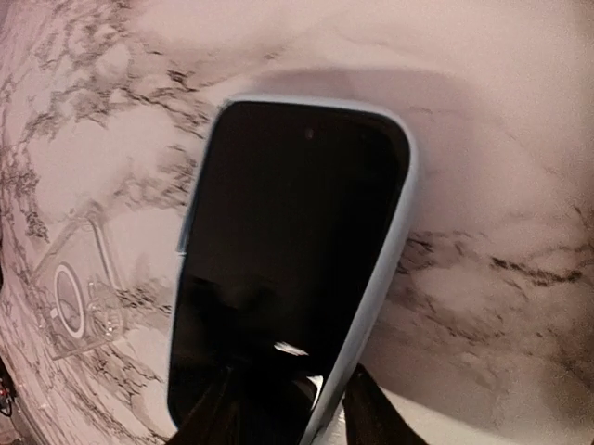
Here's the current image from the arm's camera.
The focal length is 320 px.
1. For the fingertips to meet the phone near [295, 226], what sideways, vertical and forward/back shift is required, in cm?
right: 0.1, up: 4.7, forward: 1.8
